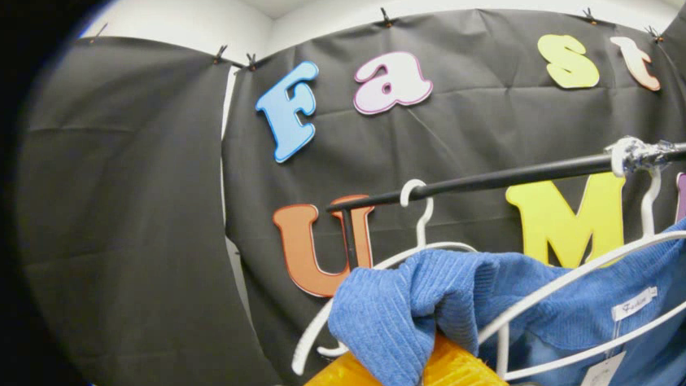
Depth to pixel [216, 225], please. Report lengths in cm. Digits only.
70.9
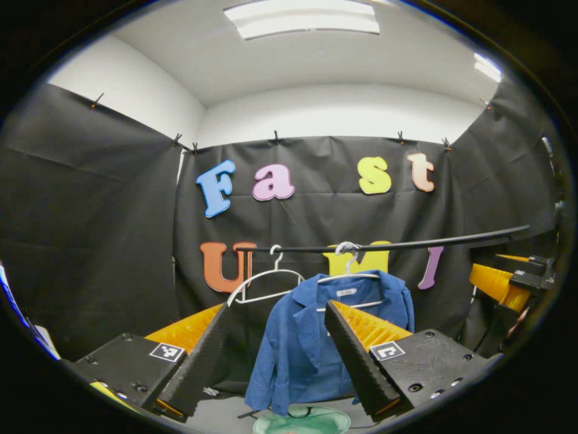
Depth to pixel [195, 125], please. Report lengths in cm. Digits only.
202.8
